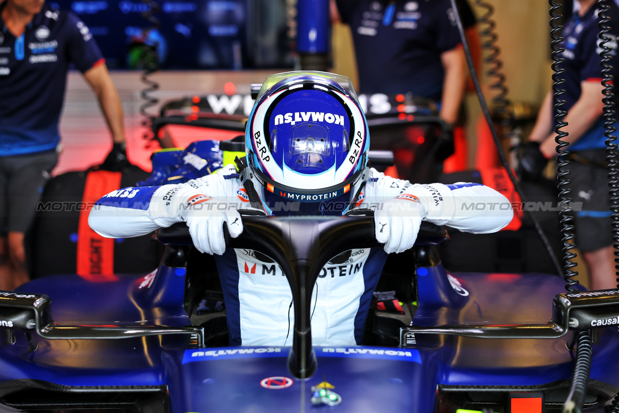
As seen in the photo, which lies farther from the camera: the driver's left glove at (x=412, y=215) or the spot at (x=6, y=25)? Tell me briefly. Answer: I'd go with the spot at (x=6, y=25).
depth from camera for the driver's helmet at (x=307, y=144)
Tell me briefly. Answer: The camera is 6.4 ft from the driver's helmet at (x=307, y=144).
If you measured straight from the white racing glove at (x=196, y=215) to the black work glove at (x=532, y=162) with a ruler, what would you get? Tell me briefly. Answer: Estimated: 5.5 ft.
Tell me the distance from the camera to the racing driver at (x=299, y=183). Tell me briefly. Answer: Its depth is about 6.4 ft.
